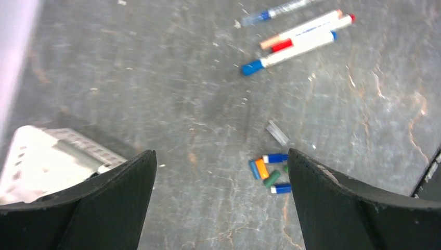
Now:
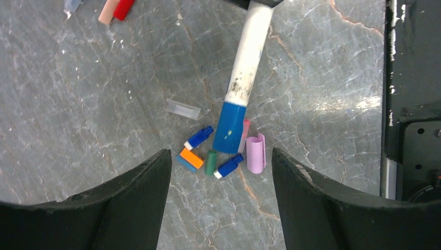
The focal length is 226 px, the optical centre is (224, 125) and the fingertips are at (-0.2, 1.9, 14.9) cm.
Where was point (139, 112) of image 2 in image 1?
[242, 116]
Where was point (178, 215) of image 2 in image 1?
[219, 202]
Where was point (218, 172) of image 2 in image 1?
[275, 189]
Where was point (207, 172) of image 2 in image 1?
[267, 184]
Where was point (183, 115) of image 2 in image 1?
[275, 137]
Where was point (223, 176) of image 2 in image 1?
[276, 193]
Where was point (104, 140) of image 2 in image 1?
[201, 119]
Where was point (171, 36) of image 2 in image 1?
[299, 83]
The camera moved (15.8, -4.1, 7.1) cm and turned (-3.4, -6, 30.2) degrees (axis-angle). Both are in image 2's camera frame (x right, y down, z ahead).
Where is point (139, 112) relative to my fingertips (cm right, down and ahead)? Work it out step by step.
In image 1: (242, 116)
Lens distortion: small
With the camera's turn undone = (242, 116) rotated by (3.4, 6, -30.2) degrees = (255, 89)
Disparity in x = 255 - 139 = 116 px
Pixels from centre = 255 - 224 = 31 px
Depth = (focal length * move right - pixels from centre * move ahead) / disparity = (226 * 15.8 - 31 * 7.1) / 116 = (3570.8 - 220.1) / 116 = 3350.7 / 116 = 28.9 cm
Right of the camera = (x - centre x) * depth / focal length = (139 - 224) * 28.9 / 226 = -10.9 cm
Down from the camera = (y - centre y) * depth / focal length = (112 - 125) * 28.9 / 226 = -1.7 cm
From the fingertips = (right, down, depth) - fingertips = (-10.9, -1.7, 28.9) - (-0.2, 1.9, 14.9) = (-10.7, -3.6, 14.0) cm
Between the fingers? no
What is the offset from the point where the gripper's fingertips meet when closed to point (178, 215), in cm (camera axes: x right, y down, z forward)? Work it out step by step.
In image 1: (219, 202)
Lens distortion: small
With the camera's turn undone = (219, 202) rotated by (3.4, 6, -30.2) degrees = (277, 175)
Disparity in x = 277 - 178 = 99 px
Pixels from centre = 277 - 224 = 53 px
Depth = (focal length * move right - pixels from centre * move ahead) / disparity = (226 * 15.8 - 53 * 7.1) / 99 = (3570.8 - 376.3) / 99 = 3194.5 / 99 = 32.3 cm
Right of the camera = (x - centre x) * depth / focal length = (178 - 224) * 32.3 / 226 = -6.6 cm
Down from the camera = (y - centre y) * depth / focal length = (215 - 125) * 32.3 / 226 = 12.9 cm
From the fingertips = (right, down, depth) - fingertips = (-6.6, 12.9, 32.3) - (-0.2, 1.9, 14.9) = (-6.4, 11.0, 17.4) cm
Between the fingers? no
